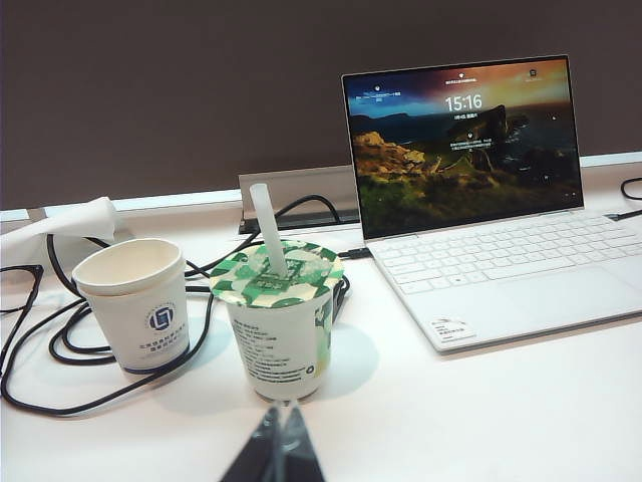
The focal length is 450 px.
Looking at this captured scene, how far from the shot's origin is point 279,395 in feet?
1.05

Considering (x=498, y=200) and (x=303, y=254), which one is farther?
(x=498, y=200)

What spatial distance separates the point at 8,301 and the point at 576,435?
1.763ft

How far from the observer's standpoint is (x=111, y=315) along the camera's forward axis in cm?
32.4

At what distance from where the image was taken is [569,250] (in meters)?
0.49

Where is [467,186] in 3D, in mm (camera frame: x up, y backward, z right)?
(70, -567, 172)

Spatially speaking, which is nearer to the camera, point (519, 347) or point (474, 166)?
point (519, 347)

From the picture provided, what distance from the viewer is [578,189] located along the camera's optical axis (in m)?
0.59

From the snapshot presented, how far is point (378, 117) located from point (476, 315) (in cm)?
26.7

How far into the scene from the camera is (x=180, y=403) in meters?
0.34

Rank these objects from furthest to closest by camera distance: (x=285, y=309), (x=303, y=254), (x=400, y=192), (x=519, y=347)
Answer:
(x=400, y=192), (x=519, y=347), (x=303, y=254), (x=285, y=309)

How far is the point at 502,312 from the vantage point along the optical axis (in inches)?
15.75

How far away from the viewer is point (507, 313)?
0.40 meters

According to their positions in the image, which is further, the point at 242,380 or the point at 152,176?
the point at 152,176

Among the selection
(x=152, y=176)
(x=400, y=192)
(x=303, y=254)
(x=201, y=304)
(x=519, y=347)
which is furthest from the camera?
(x=152, y=176)

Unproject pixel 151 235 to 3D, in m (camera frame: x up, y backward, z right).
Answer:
(0.009, -0.627, -0.244)

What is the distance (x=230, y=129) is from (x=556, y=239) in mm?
463

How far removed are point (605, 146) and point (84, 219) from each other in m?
0.77

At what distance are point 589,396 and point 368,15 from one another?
533mm

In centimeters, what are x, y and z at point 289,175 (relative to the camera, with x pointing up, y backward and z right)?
(10.0, -67.8, -6.0)

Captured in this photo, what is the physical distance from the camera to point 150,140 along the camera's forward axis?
2.199ft

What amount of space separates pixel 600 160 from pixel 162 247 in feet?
2.40

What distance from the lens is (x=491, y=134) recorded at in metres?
0.57
